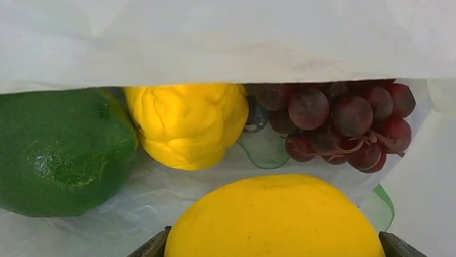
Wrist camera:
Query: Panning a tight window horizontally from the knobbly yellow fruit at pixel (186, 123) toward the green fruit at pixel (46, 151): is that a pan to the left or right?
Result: left
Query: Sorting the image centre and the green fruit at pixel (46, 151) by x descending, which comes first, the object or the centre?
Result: the centre
